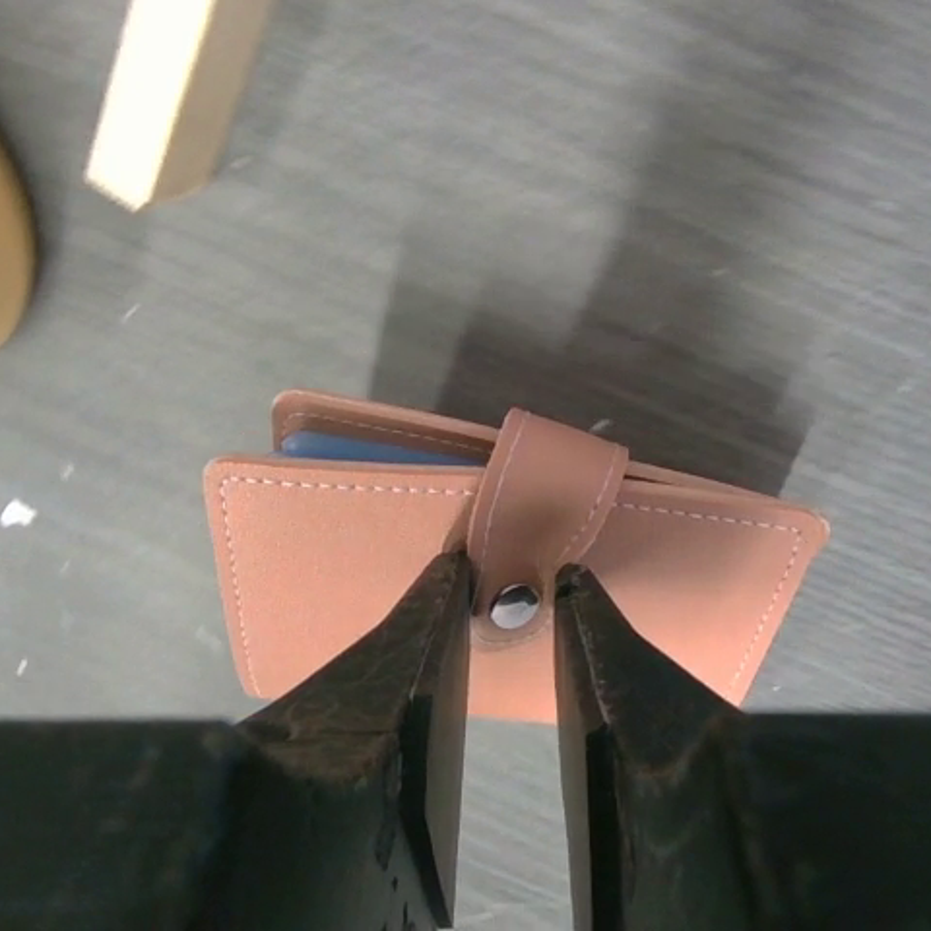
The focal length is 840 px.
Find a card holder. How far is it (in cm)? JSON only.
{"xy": [695, 547], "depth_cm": 15.4}
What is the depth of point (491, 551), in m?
0.14
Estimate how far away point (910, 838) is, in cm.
3.1
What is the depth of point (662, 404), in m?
0.18
